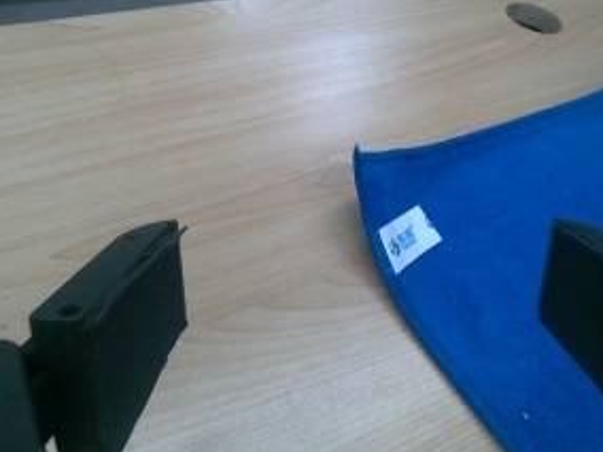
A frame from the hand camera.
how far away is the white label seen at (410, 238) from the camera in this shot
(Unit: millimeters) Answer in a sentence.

From the viewpoint of this photo, the white label seen at (410, 238) is 215 mm away.

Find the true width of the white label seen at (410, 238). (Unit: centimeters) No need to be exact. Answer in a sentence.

From the image, the width of the white label seen at (410, 238) is estimated at 2 cm.

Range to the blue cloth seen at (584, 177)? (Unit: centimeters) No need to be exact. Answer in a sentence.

The blue cloth seen at (584, 177) has a depth from the camera of 27 cm.

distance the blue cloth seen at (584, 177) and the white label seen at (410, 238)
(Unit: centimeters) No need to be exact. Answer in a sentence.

The direct distance between the blue cloth seen at (584, 177) and the white label seen at (410, 238) works out to 13 cm.

